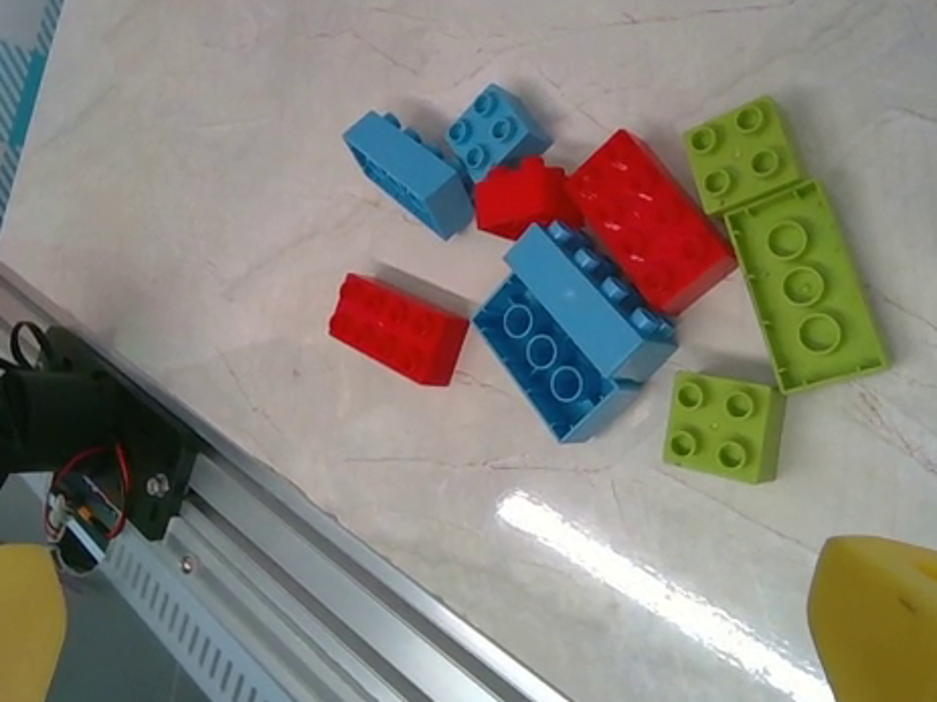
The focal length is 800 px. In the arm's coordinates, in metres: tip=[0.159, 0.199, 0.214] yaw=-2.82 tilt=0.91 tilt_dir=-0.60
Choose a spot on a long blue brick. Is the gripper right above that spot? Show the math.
Long blue brick: at (575, 399)
Going straight down, the gripper lands at: (828, 500)
Gap right in the picture ~ -0.077 m
Gap up in the picture ~ 0.035 m
Picture right, in the arm's axes = (cos(yaw), sin(yaw)) = (cos(-2.82), sin(-2.82)) = (-0.949, -0.316)
Picture up, in the arm's axes = (-sin(yaw), cos(yaw)) = (0.316, -0.949)
Move = gap right * picture right + gap up * picture up = -0.077 * (-0.949, -0.316) + 0.035 * (0.316, -0.949) = (0.084, -0.009) m
Target = tip + move = (0.159, 0.199) + (0.084, -0.009) = (0.243, 0.190) m
Length of the move = sqrt(0.084**2 + (-0.009)**2) = 0.084 m
Lined up (within 0.02 m)? 0.084 >= 0.02, so no
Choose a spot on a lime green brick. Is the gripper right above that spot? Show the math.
Lime green brick: at (786, 237)
Going straight down, the gripper lands at: (828, 500)
Gap right in the picture ~ -0.001 m
Gap up in the picture ~ 0.085 m
Picture right, in the arm's axes = (cos(yaw), sin(yaw)) = (cos(-2.82), sin(-2.82)) = (-0.949, -0.316)
Picture up, in the arm's axes = (-sin(yaw), cos(yaw)) = (0.316, -0.949)
Move = gap right * picture right + gap up * picture up = -0.001 * (-0.949, -0.316) + 0.085 * (0.316, -0.949) = (0.028, -0.080) m
Target = tip + move = (0.159, 0.199) + (0.028, -0.080) = (0.187, 0.119) m
Length of the move = sqrt(0.028**2 + (-0.080)**2) = 0.085 m
Lined up (within 0.02 m)? 0.085 >= 0.02, so no
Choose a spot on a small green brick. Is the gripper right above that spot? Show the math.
Small green brick: at (723, 425)
Going straight down, the gripper lands at: (828, 500)
Gap right in the picture ~ -0.026 m
Gap up in the picture ~ 0.024 m
Picture right, in the arm's axes = (cos(yaw), sin(yaw)) = (cos(-2.82), sin(-2.82)) = (-0.949, -0.316)
Picture up, in the arm's axes = (-sin(yaw), cos(yaw)) = (0.316, -0.949)
Move = gap right * picture right + gap up * picture up = -0.026 * (-0.949, -0.316) + 0.024 * (0.316, -0.949) = (0.032, -0.015) m
Target = tip + move = (0.159, 0.199) + (0.032, -0.015) = (0.191, 0.184) m
Length of the move = sqrt(0.032**2 + (-0.015)**2) = 0.035 m
Lined up (within 0.02 m)? 0.035 >= 0.02, so no
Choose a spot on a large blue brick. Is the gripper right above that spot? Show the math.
Large blue brick: at (624, 338)
Going straight down, the gripper lands at: (828, 500)
Gap right in the picture ~ -0.052 m
Gap up in the picture ~ 0.054 m
Picture right, in the arm's axes = (cos(yaw), sin(yaw)) = (cos(-2.82), sin(-2.82)) = (-0.949, -0.316)
Picture up, in the arm's axes = (-sin(yaw), cos(yaw)) = (0.316, -0.949)
Move = gap right * picture right + gap up * picture up = -0.052 * (-0.949, -0.316) + 0.054 * (0.316, -0.949) = (0.066, -0.035) m
Target = tip + move = (0.159, 0.199) + (0.066, -0.035) = (0.225, 0.164) m
Length of the move = sqrt(0.066**2 + (-0.035)**2) = 0.075 m
Lined up (within 0.02 m)? 0.075 >= 0.02, so no
